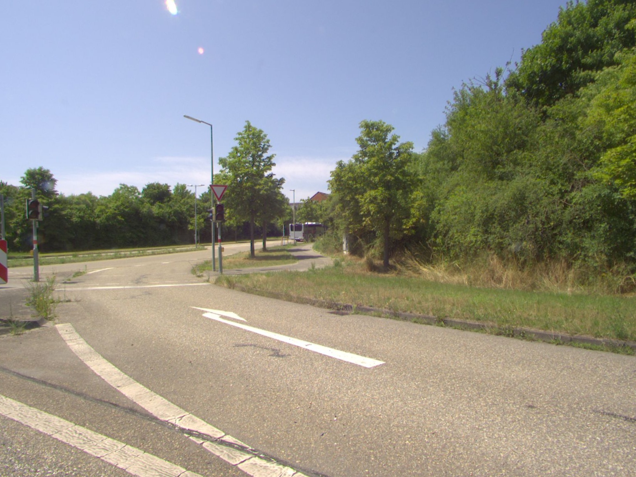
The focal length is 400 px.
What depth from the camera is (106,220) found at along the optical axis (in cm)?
5845

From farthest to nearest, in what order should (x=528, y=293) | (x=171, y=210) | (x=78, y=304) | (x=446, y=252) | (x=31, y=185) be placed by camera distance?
(x=171, y=210) > (x=31, y=185) > (x=446, y=252) > (x=528, y=293) > (x=78, y=304)

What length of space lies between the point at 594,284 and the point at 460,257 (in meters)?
4.59

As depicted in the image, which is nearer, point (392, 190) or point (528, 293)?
point (528, 293)

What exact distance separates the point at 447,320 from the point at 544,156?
10.0 m

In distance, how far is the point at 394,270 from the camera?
16367 millimetres

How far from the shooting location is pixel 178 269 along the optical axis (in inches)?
870

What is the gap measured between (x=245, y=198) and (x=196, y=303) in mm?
17195

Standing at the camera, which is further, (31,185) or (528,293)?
(31,185)

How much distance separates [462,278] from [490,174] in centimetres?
497

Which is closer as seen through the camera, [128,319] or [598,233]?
[128,319]

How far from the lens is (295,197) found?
177ft

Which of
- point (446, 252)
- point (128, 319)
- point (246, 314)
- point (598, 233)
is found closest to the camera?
point (128, 319)

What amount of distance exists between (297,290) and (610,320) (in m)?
6.85

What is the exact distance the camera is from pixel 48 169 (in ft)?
172

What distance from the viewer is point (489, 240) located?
46.7 ft

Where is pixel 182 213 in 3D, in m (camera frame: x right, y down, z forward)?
(-25.40, -4.51, 73.74)

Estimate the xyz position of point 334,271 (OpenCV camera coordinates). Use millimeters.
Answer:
(690, 1387, 17650)

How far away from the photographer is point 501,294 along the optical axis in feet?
35.2

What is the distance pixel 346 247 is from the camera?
25129 millimetres

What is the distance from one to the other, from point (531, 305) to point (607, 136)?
7325 millimetres

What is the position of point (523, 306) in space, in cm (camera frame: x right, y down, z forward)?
(410, 132, 824)

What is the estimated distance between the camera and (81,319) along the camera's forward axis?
295 inches
